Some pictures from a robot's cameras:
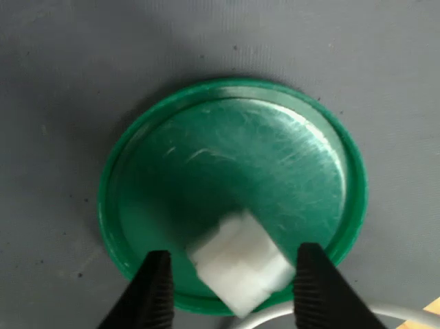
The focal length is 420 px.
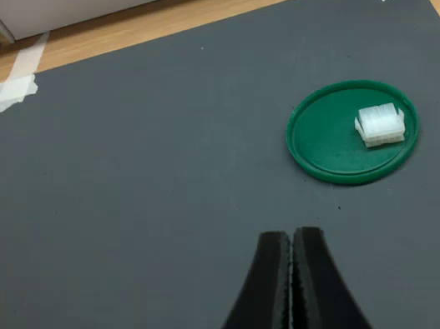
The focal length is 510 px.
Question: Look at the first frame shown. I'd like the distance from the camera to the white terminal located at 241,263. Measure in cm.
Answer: About 13.9 cm from the camera.

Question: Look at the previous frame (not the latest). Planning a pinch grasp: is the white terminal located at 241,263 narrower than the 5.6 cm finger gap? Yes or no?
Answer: Yes.

